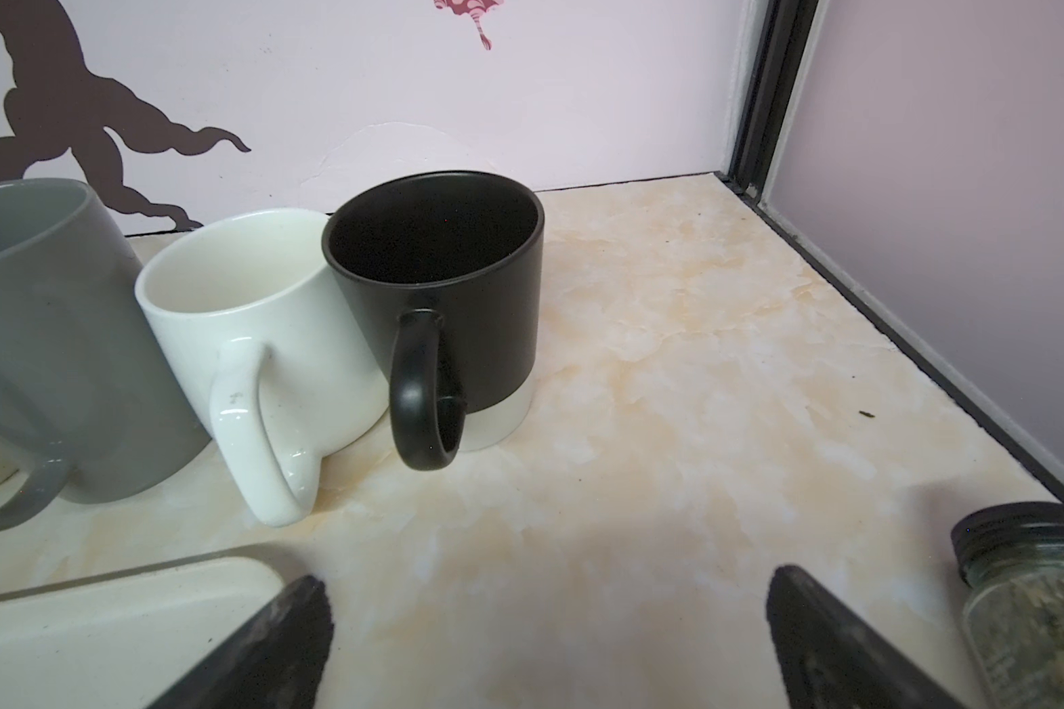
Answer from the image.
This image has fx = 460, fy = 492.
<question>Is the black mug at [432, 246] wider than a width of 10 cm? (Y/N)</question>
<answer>N</answer>
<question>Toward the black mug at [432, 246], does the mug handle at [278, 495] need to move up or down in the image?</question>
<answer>Up</answer>
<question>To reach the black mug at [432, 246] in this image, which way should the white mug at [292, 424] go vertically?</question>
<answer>Up</answer>
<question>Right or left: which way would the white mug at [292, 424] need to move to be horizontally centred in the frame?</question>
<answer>Right</answer>
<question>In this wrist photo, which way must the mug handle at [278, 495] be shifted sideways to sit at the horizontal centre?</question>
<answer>Right</answer>
